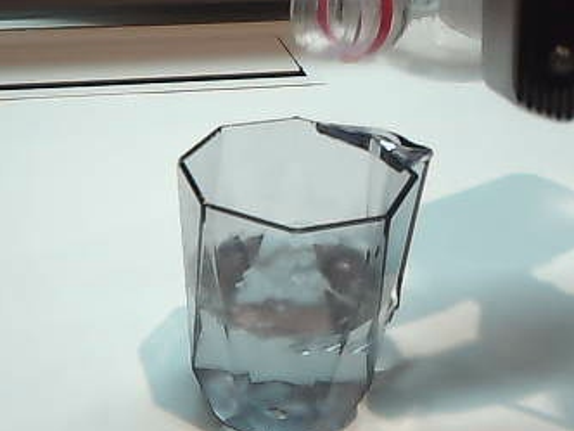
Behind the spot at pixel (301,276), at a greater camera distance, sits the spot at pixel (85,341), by 88 mm.
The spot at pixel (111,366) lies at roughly 333 mm from the camera.
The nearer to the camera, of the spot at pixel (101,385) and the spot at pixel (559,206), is the spot at pixel (101,385).
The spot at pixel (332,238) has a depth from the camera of 248 mm.
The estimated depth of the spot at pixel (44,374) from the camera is 326 mm.
